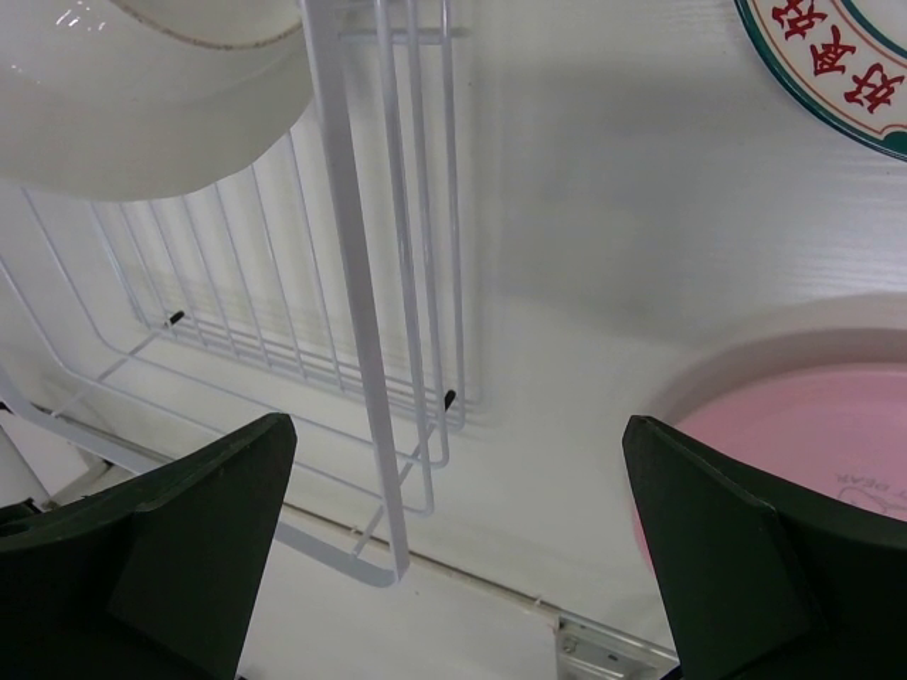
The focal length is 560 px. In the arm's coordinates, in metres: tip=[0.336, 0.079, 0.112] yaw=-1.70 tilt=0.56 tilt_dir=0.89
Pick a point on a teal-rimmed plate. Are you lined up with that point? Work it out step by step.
Teal-rimmed plate: pixel (836, 71)
Spot straight below the gripper: (590, 257)
Offset right in the image ≈ 0.069 m
Offset up in the image ≈ 0.079 m
Image right, in the arm's axes = (cos(yaw), sin(yaw)) = (cos(-1.70), sin(-1.70)) = (-0.129, -0.992)
Image up, in the arm's axes = (-sin(yaw), cos(yaw)) = (0.992, -0.129)
Move = offset right × image right + offset up × image up = 0.069 × (-0.129, -0.992) + 0.079 × (0.992, -0.129) = (0.069, -0.079) m
Goal = tip + move = (0.336, 0.079) + (0.069, -0.079) = (0.405, 0.000) m
Length of the move = √(0.069² + (-0.079)²) = 0.105 m
Lined up (within 0.02 m)? 0.105 ≥ 0.02, so no
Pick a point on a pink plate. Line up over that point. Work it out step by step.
Pink plate: pixel (794, 454)
Spot straight below the gripper: (590, 257)
Offset right in the image ≈ 0.101 m
Offset up in the image ≈ -0.073 m
Image right, in the arm's axes = (cos(yaw), sin(yaw)) = (cos(-1.70), sin(-1.70)) = (-0.129, -0.992)
Image up, in the arm's axes = (-sin(yaw), cos(yaw)) = (0.992, -0.129)
Move = offset right × image right + offset up × image up = 0.101 × (-0.129, -0.992) + (-0.073) × (0.992, -0.129) = (-0.085, -0.091) m
Goal = tip + move = (0.336, 0.079) + (-0.085, -0.091) = (0.251, -0.012) m
Length of the move = √((-0.085)² + (-0.091)²) = 0.125 m
Lined up before moving (within 0.02 m)? 0.125 ≥ 0.02, so no
